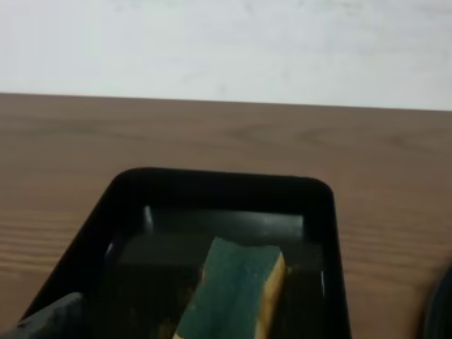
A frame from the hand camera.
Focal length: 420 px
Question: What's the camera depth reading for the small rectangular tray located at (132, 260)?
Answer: Approximately 12.9 in

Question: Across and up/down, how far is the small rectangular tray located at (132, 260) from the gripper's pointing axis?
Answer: 4.2 in to the left / 5.4 in down

